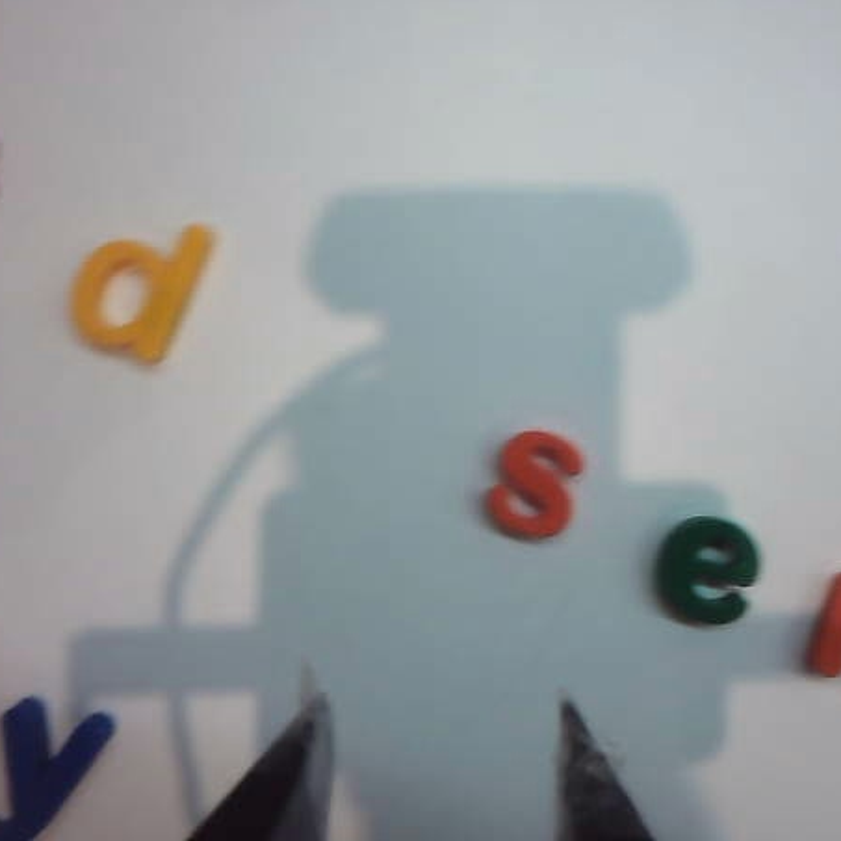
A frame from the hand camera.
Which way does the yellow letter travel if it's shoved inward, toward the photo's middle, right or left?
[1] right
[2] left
[1]
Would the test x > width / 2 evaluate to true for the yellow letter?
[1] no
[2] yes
[1]
